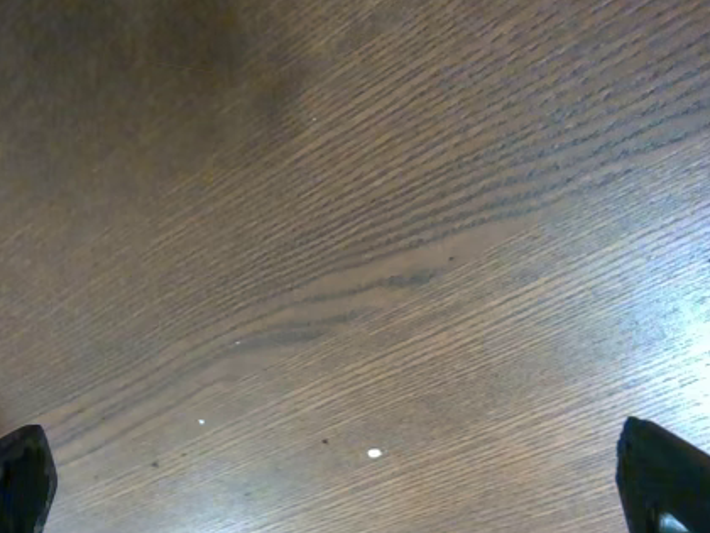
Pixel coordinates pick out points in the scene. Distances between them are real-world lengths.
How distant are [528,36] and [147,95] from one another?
0.14m

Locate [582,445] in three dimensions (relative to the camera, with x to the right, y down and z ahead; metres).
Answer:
(0.092, 0.073, 0.230)

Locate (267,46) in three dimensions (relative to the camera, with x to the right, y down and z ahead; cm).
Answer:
(-3.2, -8.0, 19.5)

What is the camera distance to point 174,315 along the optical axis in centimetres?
23.4

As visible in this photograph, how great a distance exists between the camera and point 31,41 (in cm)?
20.4

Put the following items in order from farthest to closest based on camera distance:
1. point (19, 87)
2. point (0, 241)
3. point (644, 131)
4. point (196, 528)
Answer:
point (196, 528)
point (0, 241)
point (19, 87)
point (644, 131)

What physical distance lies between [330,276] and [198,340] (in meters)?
0.07

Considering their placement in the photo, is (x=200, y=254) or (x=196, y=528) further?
(x=196, y=528)

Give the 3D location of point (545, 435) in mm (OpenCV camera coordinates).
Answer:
(77, 69, 230)

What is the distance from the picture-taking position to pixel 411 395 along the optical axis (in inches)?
9.13

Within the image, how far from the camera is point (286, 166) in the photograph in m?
0.21

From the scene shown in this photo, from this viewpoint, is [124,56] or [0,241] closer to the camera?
[124,56]

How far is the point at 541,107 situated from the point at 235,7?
11.3 cm

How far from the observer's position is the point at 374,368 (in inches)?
9.06

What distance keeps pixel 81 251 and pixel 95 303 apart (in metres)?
0.02

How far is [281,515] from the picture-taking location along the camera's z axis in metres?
0.26

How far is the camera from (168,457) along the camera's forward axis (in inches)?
10.17

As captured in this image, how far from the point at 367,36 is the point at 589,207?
99 millimetres

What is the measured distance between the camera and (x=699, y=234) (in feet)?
0.65

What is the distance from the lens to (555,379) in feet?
0.73

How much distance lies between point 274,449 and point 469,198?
141 millimetres

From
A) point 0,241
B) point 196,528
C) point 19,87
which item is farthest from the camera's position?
point 196,528

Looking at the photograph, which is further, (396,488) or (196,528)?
(196,528)
